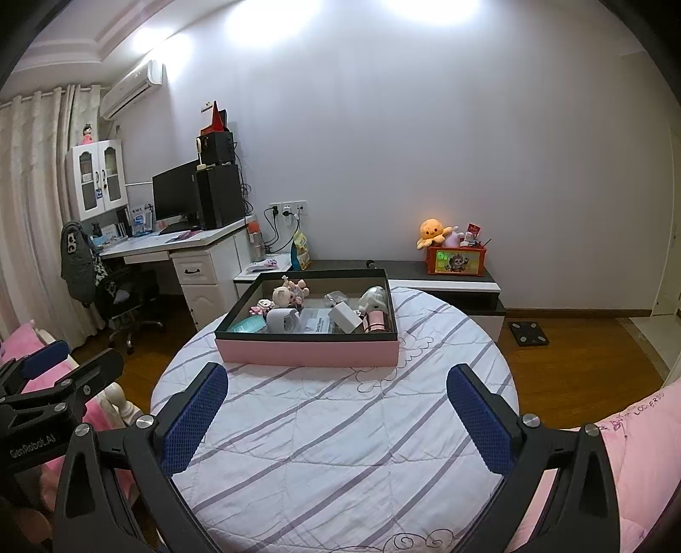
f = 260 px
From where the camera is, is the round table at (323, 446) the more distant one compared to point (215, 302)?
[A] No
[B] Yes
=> [A] No
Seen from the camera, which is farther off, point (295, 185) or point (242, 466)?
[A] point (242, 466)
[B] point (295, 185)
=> [B] point (295, 185)
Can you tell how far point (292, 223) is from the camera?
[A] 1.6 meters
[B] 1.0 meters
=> [A] 1.6 meters
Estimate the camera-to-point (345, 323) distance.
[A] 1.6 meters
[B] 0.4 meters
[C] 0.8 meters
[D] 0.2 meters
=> [B] 0.4 meters
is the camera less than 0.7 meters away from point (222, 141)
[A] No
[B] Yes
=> [A] No
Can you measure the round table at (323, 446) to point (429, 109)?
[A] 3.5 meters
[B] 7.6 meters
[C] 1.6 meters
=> [C] 1.6 meters
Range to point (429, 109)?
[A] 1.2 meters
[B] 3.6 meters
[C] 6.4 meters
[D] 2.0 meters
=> [A] 1.2 meters
